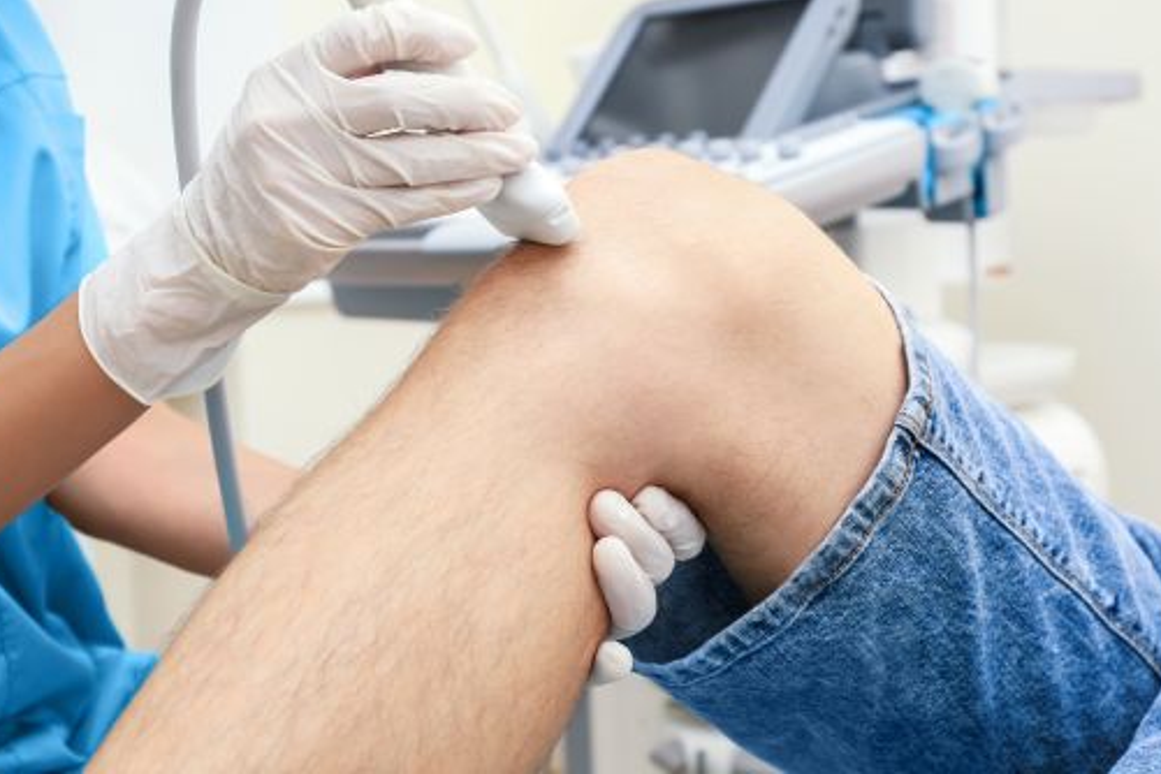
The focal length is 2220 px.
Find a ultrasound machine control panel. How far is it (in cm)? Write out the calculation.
Location: (717, 117)
Edge pixels: (332, 274), (1004, 112)
Size in the image = √((1004 - 332)² + (274 - 112)²) = 691 px
Actual size ≈ 44.0 cm
Depth = focal length × actual size / size in the image = 2220 × 44.0 / 691 = 141.4 cm
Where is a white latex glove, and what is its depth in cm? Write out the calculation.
Location: (302, 191)
Edge pixels: (98, 358), (473, 47)
Size in the image = √((473 - 98)² + (358 - 47)²) = 487 px
Actual size ≈ 18.9 cm
Depth = focal length × actual size / size in the image = 2220 × 18.9 / 487 = 86.2 cm
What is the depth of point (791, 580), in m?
0.86
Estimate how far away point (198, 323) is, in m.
0.90
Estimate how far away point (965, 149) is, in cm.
140.5
